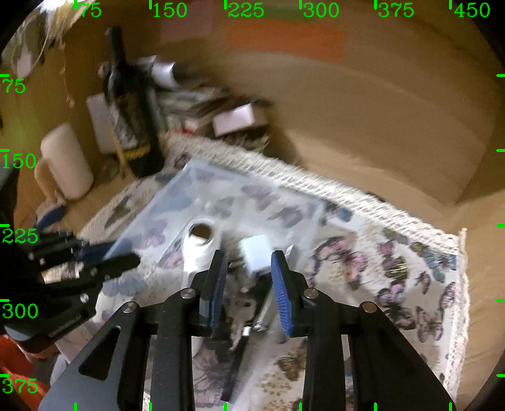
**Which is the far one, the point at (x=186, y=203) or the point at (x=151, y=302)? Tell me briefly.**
It's the point at (x=186, y=203).

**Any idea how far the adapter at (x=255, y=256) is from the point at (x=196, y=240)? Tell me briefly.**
Best guess: 0.062 m.

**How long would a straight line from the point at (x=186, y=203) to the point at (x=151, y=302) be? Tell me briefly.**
~0.134 m

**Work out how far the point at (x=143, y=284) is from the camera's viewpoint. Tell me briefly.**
The camera is 0.192 m from the point at (x=143, y=284).

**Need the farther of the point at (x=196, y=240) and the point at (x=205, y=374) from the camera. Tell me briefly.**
The point at (x=196, y=240), it's more distant.

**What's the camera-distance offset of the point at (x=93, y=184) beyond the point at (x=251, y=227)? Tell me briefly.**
The point at (x=93, y=184) is 0.091 m farther back.

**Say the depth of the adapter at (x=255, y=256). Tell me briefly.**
The camera is 0.182 m from the adapter at (x=255, y=256).

